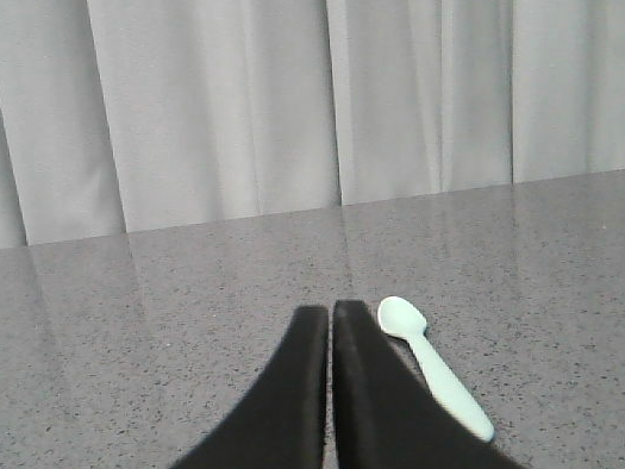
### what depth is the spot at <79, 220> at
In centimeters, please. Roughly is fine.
The camera is 75 cm from the spot at <79, 220>.

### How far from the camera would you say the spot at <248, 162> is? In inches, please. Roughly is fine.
Roughly 29 in.

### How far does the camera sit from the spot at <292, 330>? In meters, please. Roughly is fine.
0.10 m from the camera.

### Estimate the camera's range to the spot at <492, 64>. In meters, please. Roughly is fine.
0.73 m or so.

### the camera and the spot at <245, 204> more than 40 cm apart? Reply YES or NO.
YES

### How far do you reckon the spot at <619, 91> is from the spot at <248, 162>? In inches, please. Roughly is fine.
Estimated: 20 in.

